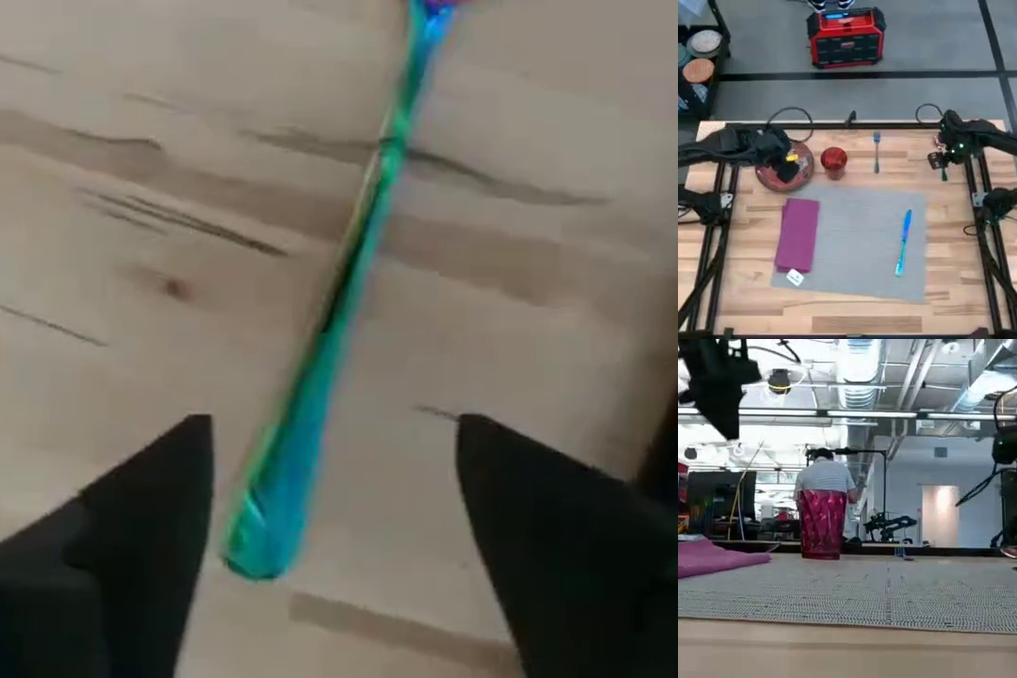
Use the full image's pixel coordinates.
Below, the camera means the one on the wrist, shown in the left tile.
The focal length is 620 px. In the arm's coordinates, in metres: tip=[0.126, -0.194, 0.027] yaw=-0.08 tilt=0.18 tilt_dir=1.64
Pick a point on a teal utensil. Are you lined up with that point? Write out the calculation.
Teal utensil: pixel (336, 321)
Spot straight below the gripper: (331, 392)
Offset right in the picture ≈ 0.002 m
Offset up in the picture ≈ 0.017 m
Picture right, in the arm's axes = (cos(yaw), sin(yaw)) = (cos(-0.08), sin(-0.08)) = (0.997, -0.080)
Picture up, in the arm's axes = (-sin(yaw), cos(yaw)) = (0.080, 0.997)
Move = offset right × picture right + offset up × picture up = 0.002 × (0.997, -0.080) + 0.017 × (0.080, 0.997) = (0.003, 0.017) m
Target = tip + move = (0.126, -0.194) + (0.003, 0.017) = (0.129, -0.177) m
Distance to move = √(0.003² + 0.017²) = 0.017 m
Lined up (within 0.02 m)? 0.017 < 0.02, so yes
